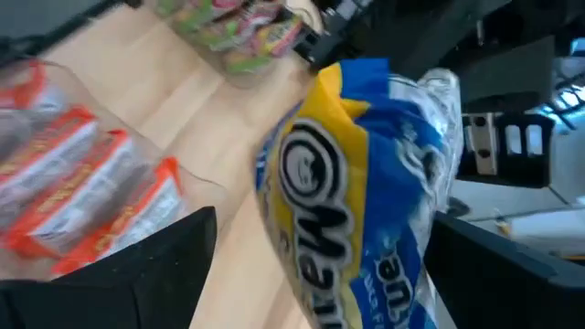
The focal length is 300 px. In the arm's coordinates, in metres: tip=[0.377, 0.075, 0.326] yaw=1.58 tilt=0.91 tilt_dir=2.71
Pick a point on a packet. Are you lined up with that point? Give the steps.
Packet: pixel (356, 183)
Spot straight below the gripper: (318, 216)
Error right in the image ≈ -0.013 m, after correcting for the viewing angle (in raw pixels, the point is right of the landing spot)
Error up in the image ≈ -0.002 m
Image right, in the arm's axes = (cos(yaw), sin(yaw)) = (cos(1.58), sin(1.58)) = (-0.009, 1.000)
Image up, in the arm's axes = (-sin(yaw), cos(yaw)) = (-1.000, -0.009)
Move = error right * image right + error up * image up = -0.013 * (-0.009, 1.000) + (-0.002) * (-1.000, -0.009) = (0.002, -0.013) m
New position = tip + move = (0.377, 0.075) + (0.002, -0.013) = (0.379, 0.062) m
Length of the move = sqrt(0.002^2 + (-0.013)^2) = 0.013 m
Lined up (within 0.02 m)? 0.013 < 0.02, so yes
